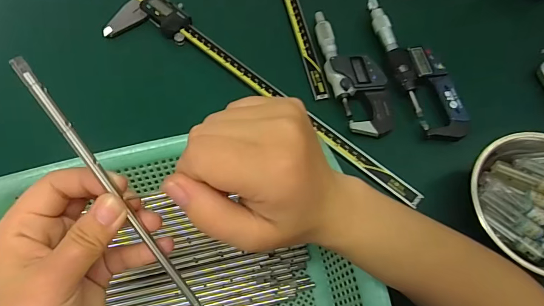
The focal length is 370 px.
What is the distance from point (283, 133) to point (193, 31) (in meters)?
0.305

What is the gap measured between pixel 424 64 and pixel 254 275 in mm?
286

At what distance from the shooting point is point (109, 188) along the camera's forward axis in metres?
0.186

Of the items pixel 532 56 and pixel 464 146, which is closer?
pixel 464 146

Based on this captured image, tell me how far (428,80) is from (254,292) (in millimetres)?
290

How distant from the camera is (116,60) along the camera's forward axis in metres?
0.430

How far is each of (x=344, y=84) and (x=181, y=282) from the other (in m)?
0.264

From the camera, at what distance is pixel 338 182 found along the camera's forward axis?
216mm

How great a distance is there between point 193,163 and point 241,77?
0.844ft

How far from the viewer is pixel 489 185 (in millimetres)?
344

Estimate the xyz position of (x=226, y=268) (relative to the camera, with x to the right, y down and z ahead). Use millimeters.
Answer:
(-39, 96, 301)

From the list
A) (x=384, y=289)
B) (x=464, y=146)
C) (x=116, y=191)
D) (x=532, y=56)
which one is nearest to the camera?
(x=116, y=191)

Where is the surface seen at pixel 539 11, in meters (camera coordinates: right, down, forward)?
(0.312, -0.164, 0.475)

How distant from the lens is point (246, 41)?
0.437 meters

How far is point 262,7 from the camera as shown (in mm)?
457

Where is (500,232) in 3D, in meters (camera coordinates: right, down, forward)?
(0.198, 0.071, 0.333)

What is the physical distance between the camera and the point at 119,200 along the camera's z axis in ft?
0.614

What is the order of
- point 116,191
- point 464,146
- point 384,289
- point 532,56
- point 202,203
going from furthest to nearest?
1. point 532,56
2. point 464,146
3. point 384,289
4. point 116,191
5. point 202,203

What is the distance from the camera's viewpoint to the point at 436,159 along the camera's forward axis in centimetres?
40.0

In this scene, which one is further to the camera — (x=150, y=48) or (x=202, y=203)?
(x=150, y=48)

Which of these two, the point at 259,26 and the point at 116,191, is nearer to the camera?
the point at 116,191

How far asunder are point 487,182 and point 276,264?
205mm

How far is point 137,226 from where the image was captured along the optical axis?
0.198m
